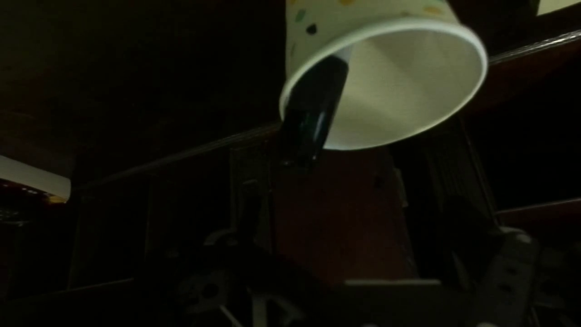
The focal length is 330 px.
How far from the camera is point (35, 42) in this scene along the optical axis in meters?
0.24

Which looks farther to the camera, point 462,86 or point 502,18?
point 502,18

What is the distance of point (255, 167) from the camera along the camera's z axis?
371 millimetres

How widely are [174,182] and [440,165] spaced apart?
1.008ft

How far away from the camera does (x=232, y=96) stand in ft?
1.04

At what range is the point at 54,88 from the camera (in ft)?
0.93

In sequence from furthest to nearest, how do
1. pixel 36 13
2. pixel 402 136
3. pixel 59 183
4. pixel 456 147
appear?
pixel 59 183 > pixel 456 147 > pixel 36 13 > pixel 402 136

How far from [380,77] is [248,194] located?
22.2cm

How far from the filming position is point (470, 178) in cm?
29.6

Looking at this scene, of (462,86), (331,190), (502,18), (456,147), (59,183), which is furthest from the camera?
(59,183)

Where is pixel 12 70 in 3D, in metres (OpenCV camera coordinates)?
(-0.218, -0.074, 0.259)

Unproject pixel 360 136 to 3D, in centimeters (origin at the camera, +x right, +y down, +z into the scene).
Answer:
(3.8, -1.6, 18.6)

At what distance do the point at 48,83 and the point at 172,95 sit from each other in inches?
3.79

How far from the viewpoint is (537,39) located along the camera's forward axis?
287 mm

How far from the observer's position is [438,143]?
315mm

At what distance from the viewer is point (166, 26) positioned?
0.24m

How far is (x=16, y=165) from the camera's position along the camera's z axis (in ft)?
1.27

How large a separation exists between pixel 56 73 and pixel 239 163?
0.606 feet

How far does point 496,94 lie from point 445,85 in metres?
0.24

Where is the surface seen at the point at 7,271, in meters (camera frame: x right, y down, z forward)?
(-0.385, 0.143, 0.450)

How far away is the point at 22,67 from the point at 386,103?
0.27 m

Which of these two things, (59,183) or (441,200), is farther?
(59,183)
